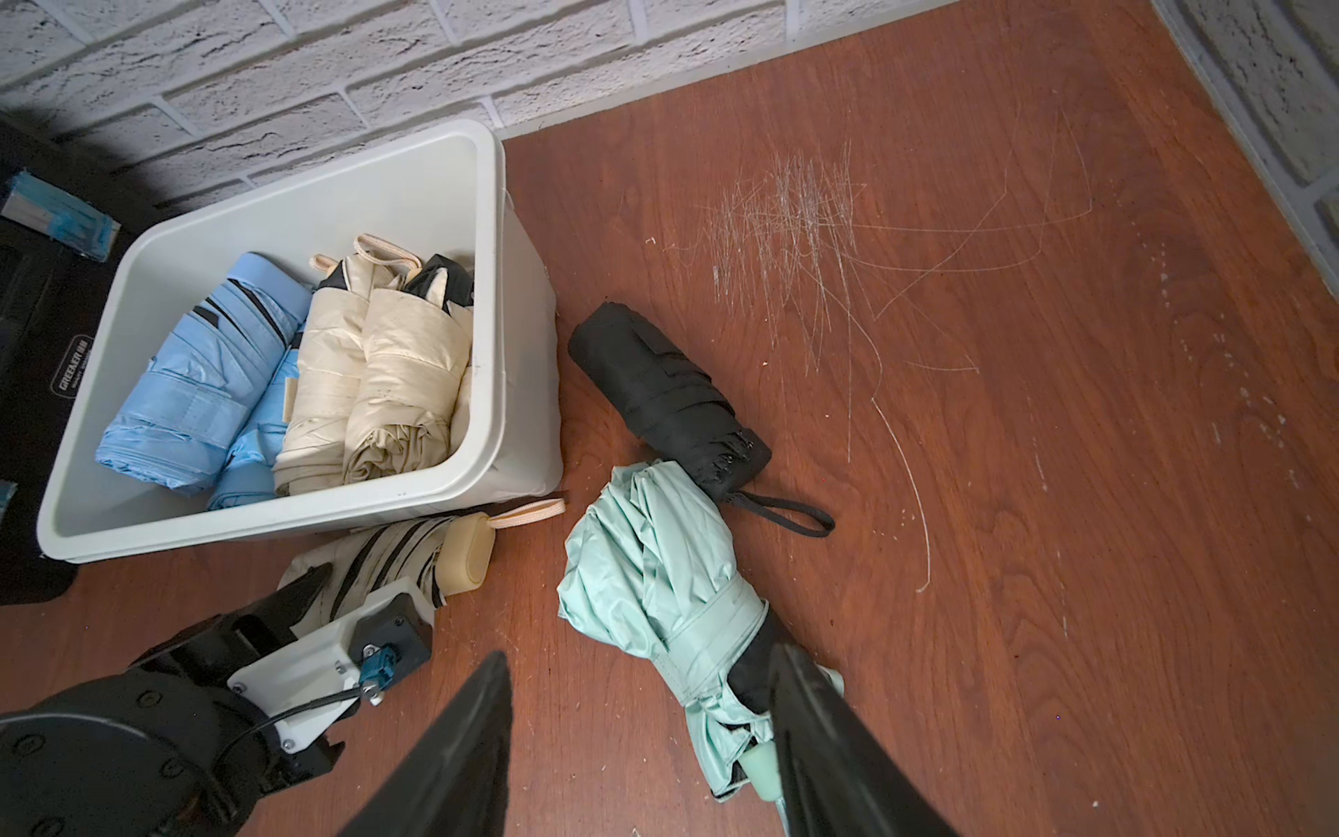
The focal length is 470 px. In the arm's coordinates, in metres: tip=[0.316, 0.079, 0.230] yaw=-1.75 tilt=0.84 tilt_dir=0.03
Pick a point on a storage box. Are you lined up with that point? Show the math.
Storage box: at (291, 515)
Where the gripper would land if lowered straight down: (719, 628)
Error right in the picture: about -0.196 m
Error up in the picture: about 0.046 m
Picture right, in the arm's axes = (cos(yaw), sin(yaw)) = (cos(-1.75), sin(-1.75)) = (-0.178, -0.984)
Picture up, in the arm's axes = (-sin(yaw), cos(yaw)) = (0.984, -0.178)
Move = error right * picture right + error up * picture up = -0.196 * (-0.178, -0.984) + 0.046 * (0.984, -0.178) = (0.080, 0.185) m
New position = tip + move = (0.316, 0.079) + (0.080, 0.185) = (0.396, 0.264) m
Length of the move = sqrt(0.080^2 + 0.185^2) = 0.202 m
Lined up (within 0.02 m)? 0.202 >= 0.02, so no
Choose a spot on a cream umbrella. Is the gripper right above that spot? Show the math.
Cream umbrella: at (394, 554)
Where the gripper would land if lowered straight down: (719, 628)
Error right in the picture: about -0.219 m
Error up in the picture: about 0.038 m
Picture right, in the arm's axes = (cos(yaw), sin(yaw)) = (cos(-1.75), sin(-1.75)) = (-0.178, -0.984)
Picture up, in the arm's axes = (-sin(yaw), cos(yaw)) = (0.984, -0.178)
Move = error right * picture right + error up * picture up = -0.219 * (-0.178, -0.984) + 0.038 * (0.984, -0.178) = (0.076, 0.209) m
New position = tip + move = (0.316, 0.079) + (0.076, 0.209) = (0.392, 0.288) m
Length of the move = sqrt(0.076^2 + 0.209^2) = 0.222 m
Lined up (within 0.02 m)? 0.222 >= 0.02, so no
